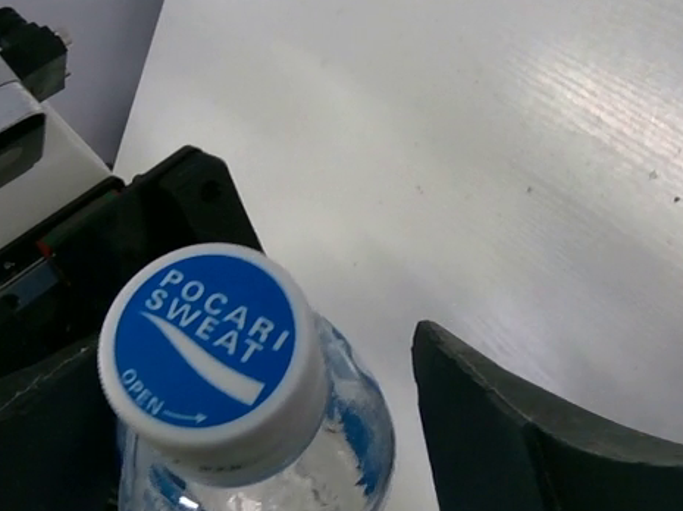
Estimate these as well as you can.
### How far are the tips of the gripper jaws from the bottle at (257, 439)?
Roughly 0.066 m.

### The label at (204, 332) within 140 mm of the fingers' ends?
Yes.

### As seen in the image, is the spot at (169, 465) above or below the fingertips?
Below.

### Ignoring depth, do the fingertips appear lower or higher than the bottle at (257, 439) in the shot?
Higher.

